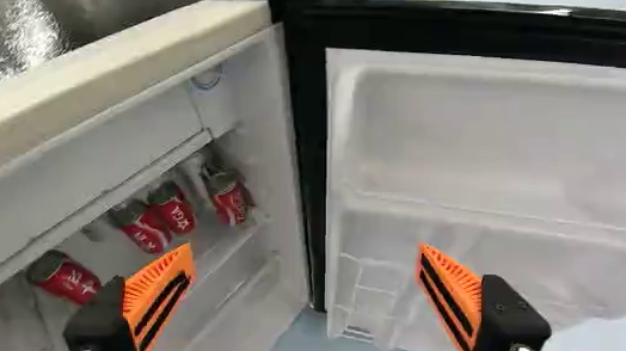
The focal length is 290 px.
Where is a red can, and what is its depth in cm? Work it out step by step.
Pixel: (55, 272)
Opposite edges: (55, 294), (73, 260)
Apparent span = sqrt((73 - 55)^2 + (294 - 260)^2) = 38 px
Actual span ≈ 5.5 cm
Distance from the camera = focal length * actual span / apparent span = 290 * 5.5 / 38 = 42.0 cm
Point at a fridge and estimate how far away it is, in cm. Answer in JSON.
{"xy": [496, 135], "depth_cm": 25.3}
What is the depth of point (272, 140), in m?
0.362
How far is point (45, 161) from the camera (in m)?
0.239
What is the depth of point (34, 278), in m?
0.412
